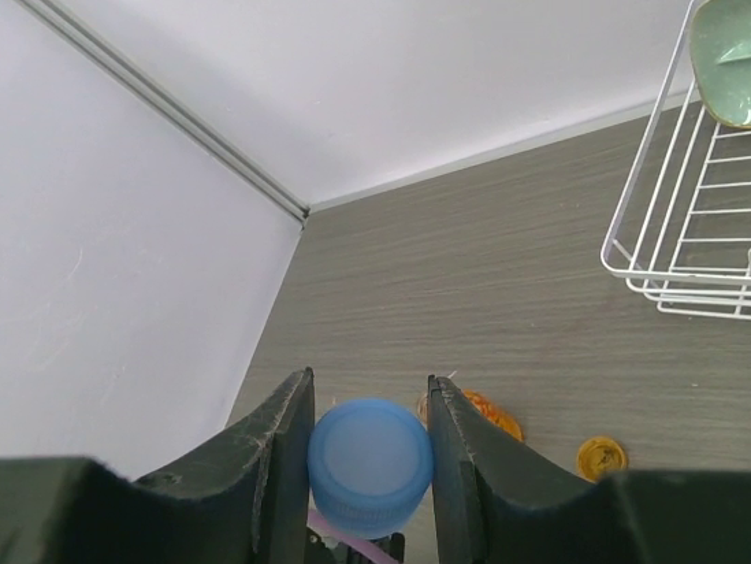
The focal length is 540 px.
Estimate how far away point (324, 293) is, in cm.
87.0
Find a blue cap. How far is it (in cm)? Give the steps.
Pixel: (371, 453)
Edge pixels: (370, 399), (370, 538)
Span in the image = 538 - 399 = 139 px
Actual span ≈ 3.2 cm
Depth = focal length * actual span / span in the image = 540 * 3.2 / 139 = 12.4 cm
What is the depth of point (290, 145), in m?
0.918
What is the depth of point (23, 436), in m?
0.734
